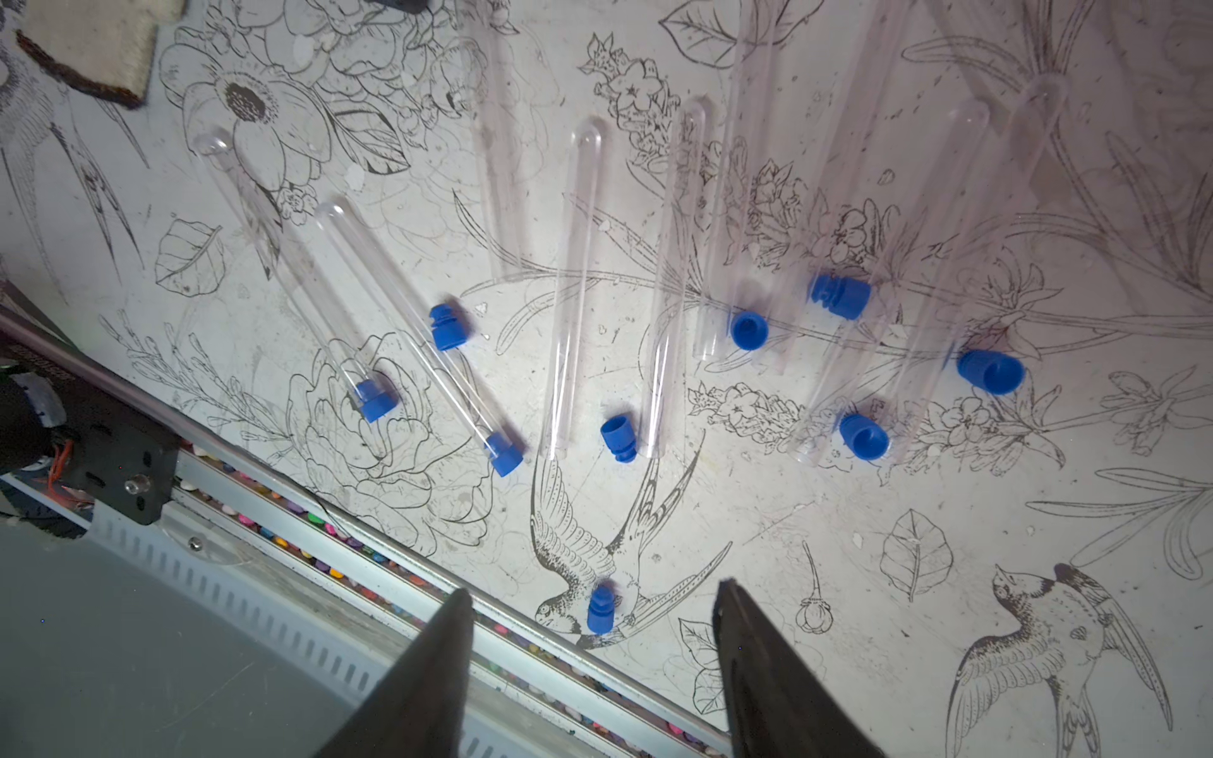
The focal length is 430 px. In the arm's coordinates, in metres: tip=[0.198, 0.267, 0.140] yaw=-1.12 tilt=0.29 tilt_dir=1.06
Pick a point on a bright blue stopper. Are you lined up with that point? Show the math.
Bright blue stopper: at (616, 430)
Spot straight below the gripper: (641, 416)
Gap right in the image ≈ -0.012 m
Gap up in the image ≈ -0.003 m
Image right, in the arm's axes = (cos(yaw), sin(yaw)) = (cos(-1.12), sin(-1.12)) = (0.436, -0.900)
Image up, in the arm's axes = (-sin(yaw), cos(yaw)) = (0.900, 0.436)
Move = gap right × image right + gap up × image up = -0.012 × (0.436, -0.900) + (-0.003) × (0.900, 0.436) = (-0.008, 0.009) m
Goal = tip + move = (0.198, 0.267) + (-0.008, 0.009) = (0.190, 0.276) m
Distance to move = √((-0.008)² + 0.009²) = 0.012 m
Lined up (within 0.02 m)? 0.012 < 0.02, so yes
